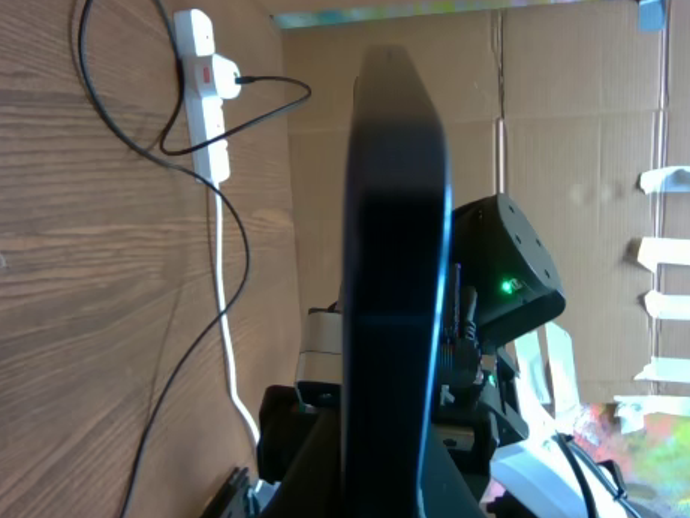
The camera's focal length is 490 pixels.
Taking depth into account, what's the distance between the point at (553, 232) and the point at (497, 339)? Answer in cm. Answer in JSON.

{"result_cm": 81.5}

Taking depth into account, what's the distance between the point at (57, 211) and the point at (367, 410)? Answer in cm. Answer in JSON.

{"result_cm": 41.7}

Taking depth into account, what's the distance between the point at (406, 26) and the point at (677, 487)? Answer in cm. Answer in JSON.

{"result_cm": 114.2}

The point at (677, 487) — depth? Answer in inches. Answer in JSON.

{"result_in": 40.3}

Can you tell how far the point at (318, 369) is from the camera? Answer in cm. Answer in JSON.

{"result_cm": 15.6}

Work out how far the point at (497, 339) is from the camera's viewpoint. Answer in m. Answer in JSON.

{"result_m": 0.260}

